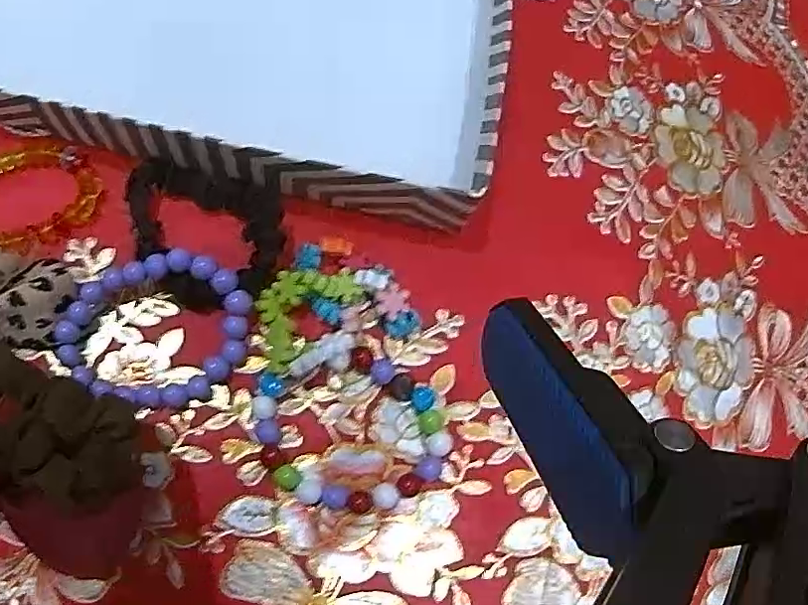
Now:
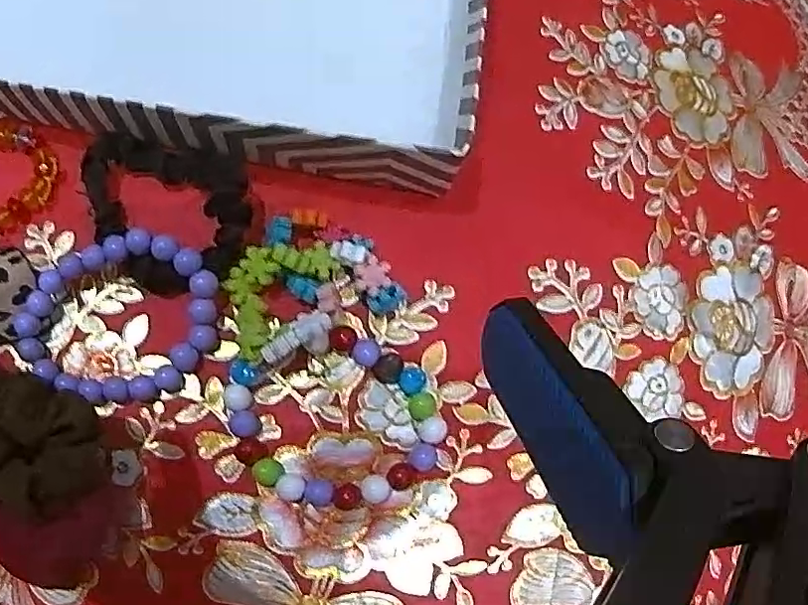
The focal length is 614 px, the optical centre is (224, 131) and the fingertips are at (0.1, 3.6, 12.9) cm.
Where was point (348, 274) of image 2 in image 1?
[369, 300]
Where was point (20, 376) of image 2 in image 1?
[58, 379]
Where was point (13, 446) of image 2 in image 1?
[56, 442]
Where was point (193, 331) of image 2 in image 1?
[226, 345]
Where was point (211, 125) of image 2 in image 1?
[252, 157]
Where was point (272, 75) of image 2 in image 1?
[306, 113]
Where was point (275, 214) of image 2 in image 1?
[306, 242]
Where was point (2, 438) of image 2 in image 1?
[48, 434]
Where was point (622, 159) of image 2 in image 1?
[621, 206]
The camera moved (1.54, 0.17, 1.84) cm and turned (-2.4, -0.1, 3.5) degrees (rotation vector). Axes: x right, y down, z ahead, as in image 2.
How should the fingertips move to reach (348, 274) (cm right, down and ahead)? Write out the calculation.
Match in image 1: (369, 300)
Lens distortion: too large to triangulate
Depth by eye ~ 20.1 cm
Right of the camera ~ 4.2 cm
Down from the camera ~ 4.8 cm
Offset = (right, down, depth) - fingertips = (4.2, 4.8, 20.1) - (0.1, 3.6, 12.9) = (4.1, 1.2, 7.2) cm
Would the fingertips close on that exact spot? no
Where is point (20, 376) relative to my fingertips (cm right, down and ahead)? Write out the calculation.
Match in image 1: (58, 379)
Lens distortion: too large to triangulate
Depth by eye ~ 17.4 cm
Right of the camera ~ -6.4 cm
Down from the camera ~ 7.7 cm
Offset = (right, down, depth) - fingertips = (-6.4, 7.7, 17.4) - (0.1, 3.6, 12.9) = (-6.5, 4.1, 4.5) cm
Would the fingertips close on that exact spot? no
